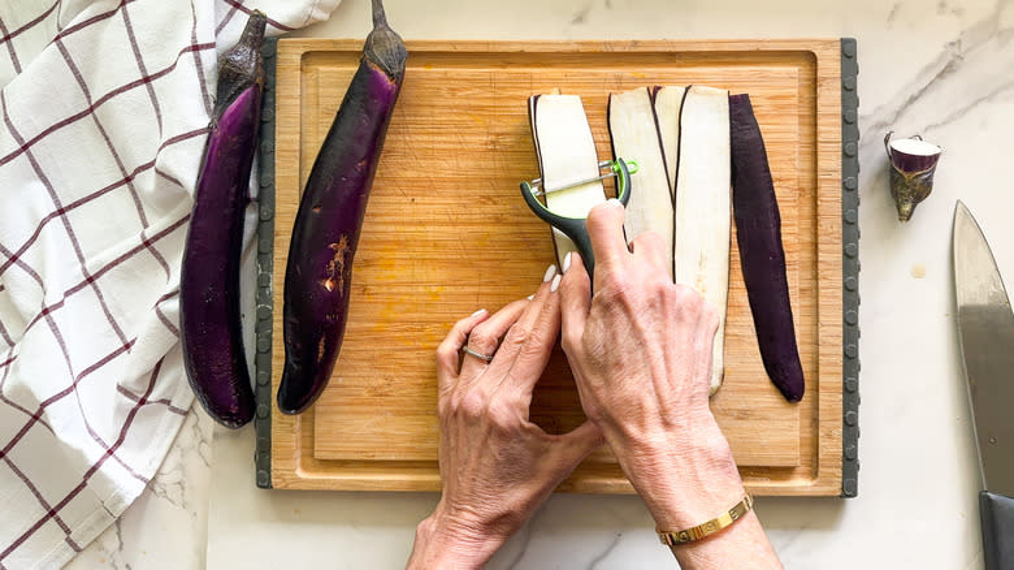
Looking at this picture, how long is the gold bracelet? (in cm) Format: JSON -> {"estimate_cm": 5.7}
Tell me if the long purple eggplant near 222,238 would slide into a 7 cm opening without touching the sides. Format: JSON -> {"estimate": true}
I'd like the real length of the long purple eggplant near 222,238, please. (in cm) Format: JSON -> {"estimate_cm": 27.2}
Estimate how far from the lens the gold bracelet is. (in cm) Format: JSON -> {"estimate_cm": 58.3}
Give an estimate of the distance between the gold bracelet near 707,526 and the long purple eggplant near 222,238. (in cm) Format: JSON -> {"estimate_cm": 36.3}
